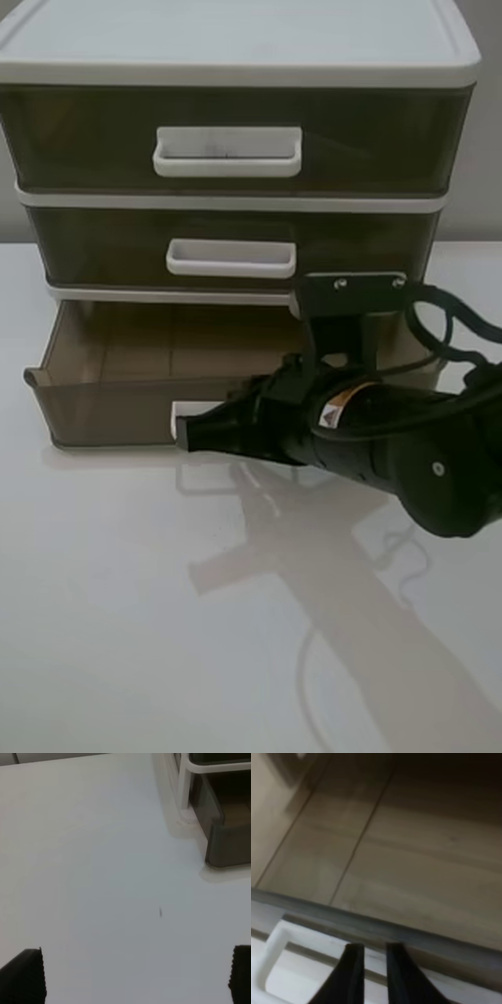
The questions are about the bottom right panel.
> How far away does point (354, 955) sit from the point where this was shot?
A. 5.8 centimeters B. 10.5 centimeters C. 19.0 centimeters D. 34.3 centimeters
B. 10.5 centimeters
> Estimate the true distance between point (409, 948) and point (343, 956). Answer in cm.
2.2 centimeters
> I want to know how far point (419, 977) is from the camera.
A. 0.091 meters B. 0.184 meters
A. 0.091 meters
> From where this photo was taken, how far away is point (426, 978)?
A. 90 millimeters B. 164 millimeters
A. 90 millimeters
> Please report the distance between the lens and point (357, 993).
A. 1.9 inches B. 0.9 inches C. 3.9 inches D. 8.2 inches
C. 3.9 inches
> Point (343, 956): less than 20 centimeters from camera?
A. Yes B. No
A. Yes
